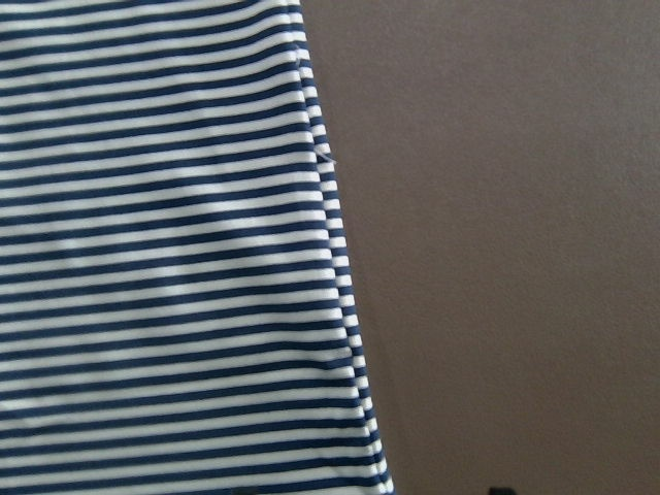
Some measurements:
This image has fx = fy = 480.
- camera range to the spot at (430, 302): 160 millimetres
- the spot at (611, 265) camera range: 160 millimetres
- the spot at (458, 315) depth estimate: 159 millimetres
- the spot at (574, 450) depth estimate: 156 millimetres
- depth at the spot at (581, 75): 164 millimetres
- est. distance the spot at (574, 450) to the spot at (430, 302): 67 millimetres
